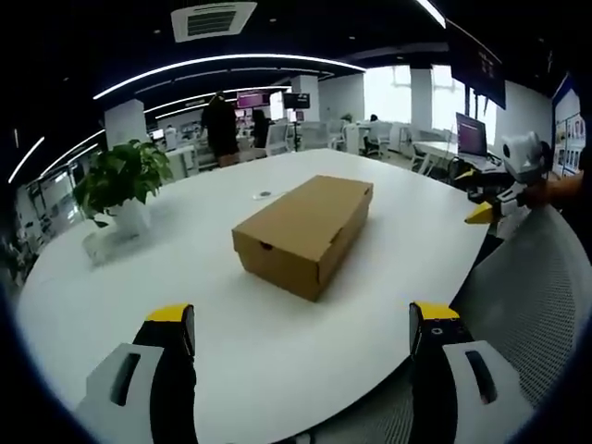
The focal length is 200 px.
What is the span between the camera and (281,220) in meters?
0.316

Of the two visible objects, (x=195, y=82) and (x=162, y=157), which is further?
(x=195, y=82)

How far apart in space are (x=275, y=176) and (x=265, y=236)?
59.6cm

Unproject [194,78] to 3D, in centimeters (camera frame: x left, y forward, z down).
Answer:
(298.1, 370.6, -391.9)

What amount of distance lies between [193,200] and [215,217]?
0.753 ft

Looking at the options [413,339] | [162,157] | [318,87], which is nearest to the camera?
[413,339]

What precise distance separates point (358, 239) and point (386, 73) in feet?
19.704

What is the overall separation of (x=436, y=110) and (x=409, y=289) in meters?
5.237

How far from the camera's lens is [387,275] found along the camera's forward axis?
1.025 feet

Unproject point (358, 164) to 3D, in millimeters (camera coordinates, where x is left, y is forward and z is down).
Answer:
(-285, 950, -288)

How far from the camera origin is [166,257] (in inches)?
14.85

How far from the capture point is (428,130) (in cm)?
378.1

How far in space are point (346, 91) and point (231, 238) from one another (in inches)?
262.72

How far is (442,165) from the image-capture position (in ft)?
6.767

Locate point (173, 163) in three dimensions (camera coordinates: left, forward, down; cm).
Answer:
(199.8, 245.4, -88.1)

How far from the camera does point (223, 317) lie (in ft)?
0.838

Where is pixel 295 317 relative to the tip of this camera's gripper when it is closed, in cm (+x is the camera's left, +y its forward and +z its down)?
(0.8, 13.3, 9.0)

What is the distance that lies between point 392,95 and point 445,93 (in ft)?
5.171

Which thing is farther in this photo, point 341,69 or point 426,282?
point 341,69

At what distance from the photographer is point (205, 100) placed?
5065 millimetres

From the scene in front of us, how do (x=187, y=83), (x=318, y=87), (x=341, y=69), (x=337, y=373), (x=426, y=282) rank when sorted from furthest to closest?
(x=318, y=87) > (x=341, y=69) > (x=187, y=83) > (x=426, y=282) > (x=337, y=373)

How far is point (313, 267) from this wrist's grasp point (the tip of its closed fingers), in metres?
0.115

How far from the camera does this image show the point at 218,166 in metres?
2.855

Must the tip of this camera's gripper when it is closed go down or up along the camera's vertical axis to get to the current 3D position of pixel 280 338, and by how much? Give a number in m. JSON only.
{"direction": "down", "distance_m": 0.108}

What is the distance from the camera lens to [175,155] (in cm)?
244.4

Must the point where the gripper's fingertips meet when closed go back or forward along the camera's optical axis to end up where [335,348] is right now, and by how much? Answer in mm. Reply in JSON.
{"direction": "forward", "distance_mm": 86}
